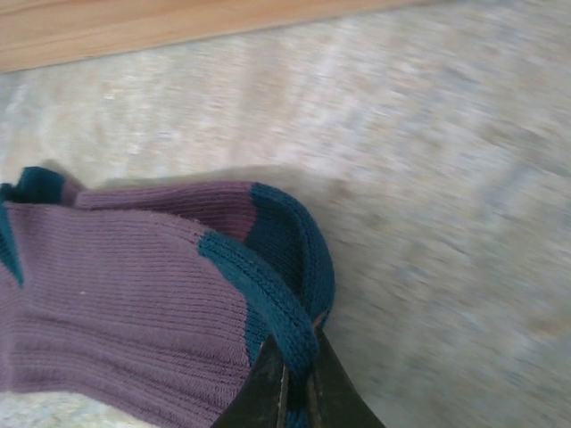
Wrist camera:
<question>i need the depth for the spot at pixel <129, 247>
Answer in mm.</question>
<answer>133mm</answer>
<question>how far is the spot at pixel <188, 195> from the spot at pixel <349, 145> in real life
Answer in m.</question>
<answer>0.058m</answer>
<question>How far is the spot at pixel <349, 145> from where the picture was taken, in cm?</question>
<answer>10.3cm</answer>
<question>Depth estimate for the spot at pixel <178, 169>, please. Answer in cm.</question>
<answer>13.2cm</answer>
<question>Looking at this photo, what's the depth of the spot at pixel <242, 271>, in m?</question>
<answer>0.093m</answer>
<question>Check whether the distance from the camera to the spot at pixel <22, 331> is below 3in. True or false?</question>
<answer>false</answer>
